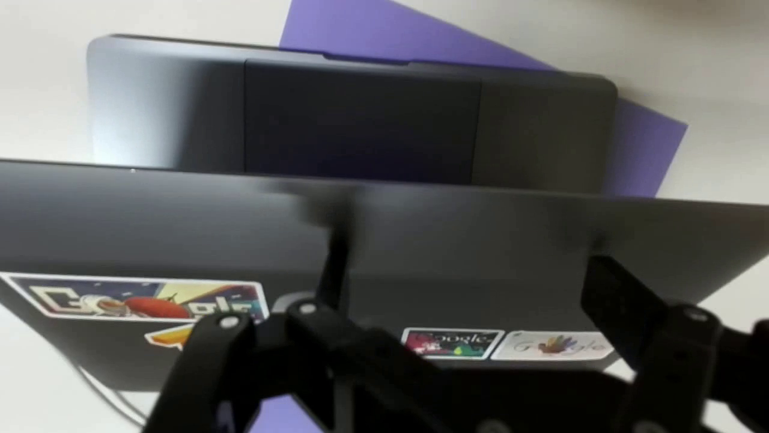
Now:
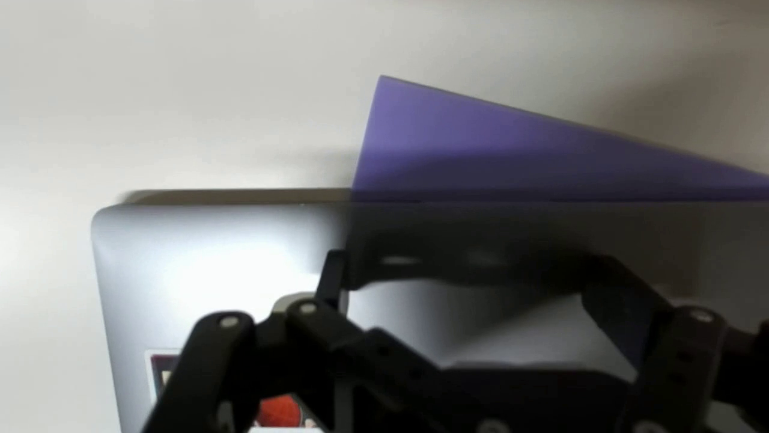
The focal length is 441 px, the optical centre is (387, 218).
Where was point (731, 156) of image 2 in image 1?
[521, 48]
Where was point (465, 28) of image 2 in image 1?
out of view
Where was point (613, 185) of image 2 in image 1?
[451, 61]
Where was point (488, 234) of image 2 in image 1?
[369, 82]
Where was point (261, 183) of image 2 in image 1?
[216, 36]
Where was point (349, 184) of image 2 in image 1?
[279, 43]
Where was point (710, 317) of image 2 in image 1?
on the gripper
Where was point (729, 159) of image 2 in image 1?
[519, 50]
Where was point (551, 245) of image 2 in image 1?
[408, 93]
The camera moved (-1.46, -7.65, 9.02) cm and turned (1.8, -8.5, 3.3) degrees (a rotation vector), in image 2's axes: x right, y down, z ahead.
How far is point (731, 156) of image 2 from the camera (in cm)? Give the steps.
Match in image 1: (521, 48)
Lens distortion: small
Without the rotation = (521, 48) rotated by (-1.8, 8.5, -3.3) degrees = (584, 45)
Parallax in x = 584 - 731 = -147 px
Pixels from centre = 584 - 387 = 197 px
Depth = (focal length · move right - pixels from centre · move ahead) / parallax = (441 · (-1.46) - 197 · 9.02) / (-147) = (-643.86 - 1776.94) / (-147) = -2420.8 / (-147) = 16.5 cm
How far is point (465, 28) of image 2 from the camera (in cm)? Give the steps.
Match in image 1: out of view, so can't triangulate
Depth ≈ 16.0 cm
